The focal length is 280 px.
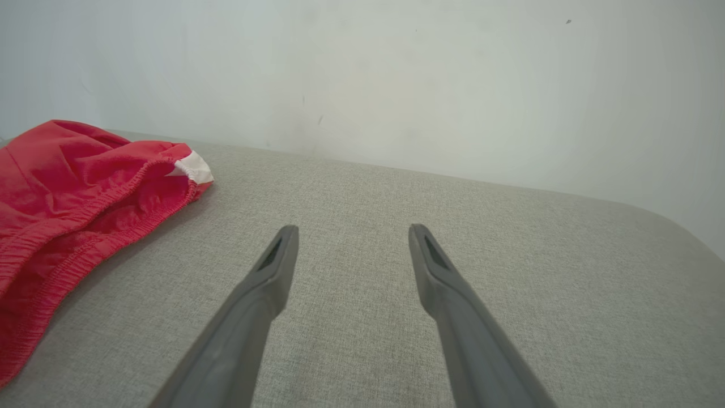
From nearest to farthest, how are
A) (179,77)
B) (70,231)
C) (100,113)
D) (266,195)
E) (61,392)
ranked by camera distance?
(61,392) → (70,231) → (266,195) → (179,77) → (100,113)

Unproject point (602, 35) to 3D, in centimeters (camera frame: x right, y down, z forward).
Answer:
(35.1, -24.2, 38.1)

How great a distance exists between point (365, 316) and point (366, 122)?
409mm

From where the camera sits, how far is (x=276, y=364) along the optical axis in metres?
0.16

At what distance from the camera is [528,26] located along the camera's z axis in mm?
396

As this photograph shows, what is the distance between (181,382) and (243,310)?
19mm

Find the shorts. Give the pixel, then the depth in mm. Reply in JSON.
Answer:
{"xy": [68, 192], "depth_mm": 203}

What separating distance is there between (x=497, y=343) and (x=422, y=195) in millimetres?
263

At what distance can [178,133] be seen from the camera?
625 millimetres

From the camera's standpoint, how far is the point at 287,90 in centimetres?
52.3

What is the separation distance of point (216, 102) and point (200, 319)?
51.8 cm

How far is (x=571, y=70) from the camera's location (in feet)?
1.35

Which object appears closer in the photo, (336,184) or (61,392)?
(61,392)

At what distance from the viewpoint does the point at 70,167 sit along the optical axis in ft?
0.68

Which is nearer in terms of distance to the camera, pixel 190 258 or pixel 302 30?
pixel 190 258

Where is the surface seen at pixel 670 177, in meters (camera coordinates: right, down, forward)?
(0.541, -0.046, 0.456)

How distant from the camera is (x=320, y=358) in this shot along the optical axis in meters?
0.16

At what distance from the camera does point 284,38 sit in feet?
1.55
